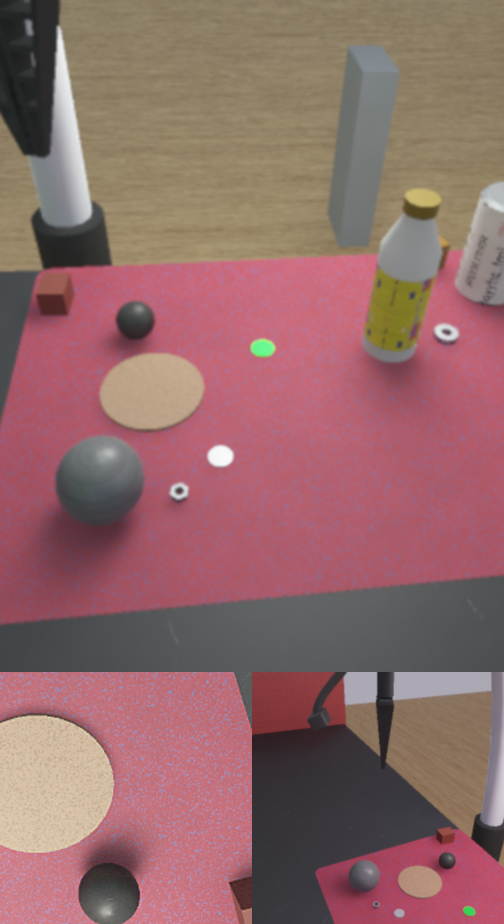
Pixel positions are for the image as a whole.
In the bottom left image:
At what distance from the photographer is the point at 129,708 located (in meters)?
0.378

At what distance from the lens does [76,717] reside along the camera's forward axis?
0.376 m

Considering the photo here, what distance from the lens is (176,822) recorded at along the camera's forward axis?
1.379ft

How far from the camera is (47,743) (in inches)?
14.88

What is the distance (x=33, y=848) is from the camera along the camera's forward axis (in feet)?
1.352

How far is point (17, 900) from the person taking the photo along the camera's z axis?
435 millimetres
